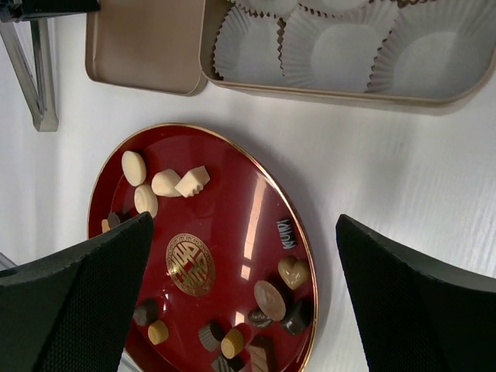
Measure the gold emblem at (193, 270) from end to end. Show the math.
True size ≈ 7.0 cm
Opposite edges: (176, 236), (205, 294)
Size in pixels = √((205 - 176)² + (294 - 236)²) = 65 px
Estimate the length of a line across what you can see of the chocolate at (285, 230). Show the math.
True size ≈ 2.6 cm
Opposite edges: (283, 219), (290, 248)
Size in pixels = √((290 - 283)² + (248 - 219)²) = 30 px
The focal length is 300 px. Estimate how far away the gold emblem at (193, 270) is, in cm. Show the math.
Depth = focal length · true size / size in pixels = 300 · 7.0 / 65 = 32.3 cm
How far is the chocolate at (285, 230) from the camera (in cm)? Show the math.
Depth = focal length · true size / size in pixels = 300 · 2.6 / 30 = 26.0 cm
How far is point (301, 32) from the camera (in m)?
0.225
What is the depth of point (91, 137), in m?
0.399
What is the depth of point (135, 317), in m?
0.364
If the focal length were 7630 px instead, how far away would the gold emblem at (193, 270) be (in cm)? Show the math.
Depth = focal length · true size / size in pixels = 7630 · 7.0 / 65 = 821.7 cm
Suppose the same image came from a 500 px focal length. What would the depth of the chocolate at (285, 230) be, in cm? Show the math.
Depth = focal length · true size / size in pixels = 500 · 2.6 / 30 = 43.3 cm
